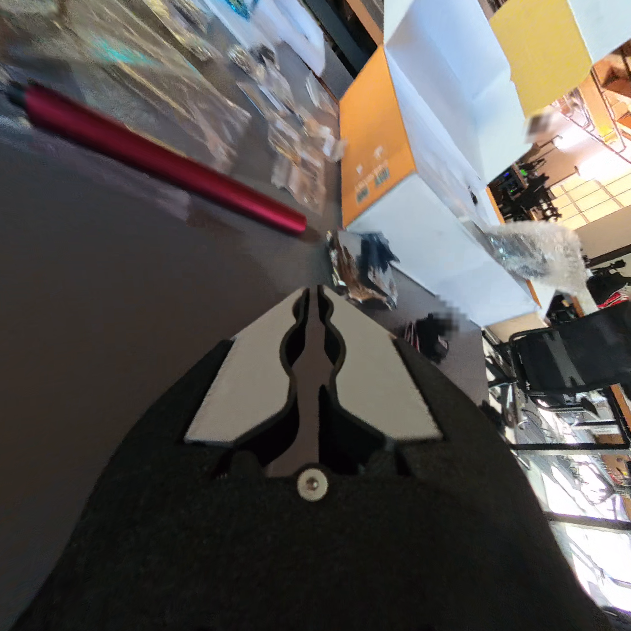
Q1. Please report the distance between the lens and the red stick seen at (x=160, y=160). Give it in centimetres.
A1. 15.6 cm

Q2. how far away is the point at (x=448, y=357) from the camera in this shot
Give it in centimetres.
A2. 32.3 cm

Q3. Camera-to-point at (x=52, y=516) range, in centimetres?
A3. 9.3 cm

